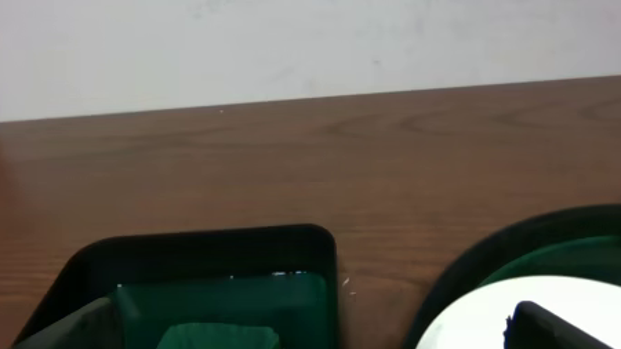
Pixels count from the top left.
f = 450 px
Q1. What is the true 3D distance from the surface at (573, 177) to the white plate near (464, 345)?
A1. 23.0 centimeters

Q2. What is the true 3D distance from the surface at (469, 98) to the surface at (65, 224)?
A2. 47.9 centimeters

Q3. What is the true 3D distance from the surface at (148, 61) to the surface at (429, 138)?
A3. 39.6 centimeters

